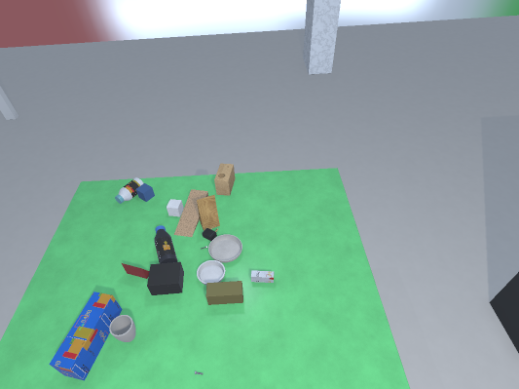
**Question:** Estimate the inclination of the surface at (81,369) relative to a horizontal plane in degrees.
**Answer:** 90

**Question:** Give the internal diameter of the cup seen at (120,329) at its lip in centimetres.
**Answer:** 5

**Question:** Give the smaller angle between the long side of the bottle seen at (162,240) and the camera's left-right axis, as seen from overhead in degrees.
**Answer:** 68

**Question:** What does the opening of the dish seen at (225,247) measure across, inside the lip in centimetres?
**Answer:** 10

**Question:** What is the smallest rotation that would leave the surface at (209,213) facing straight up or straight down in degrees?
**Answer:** 90

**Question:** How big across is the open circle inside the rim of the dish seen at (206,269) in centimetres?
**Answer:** 7

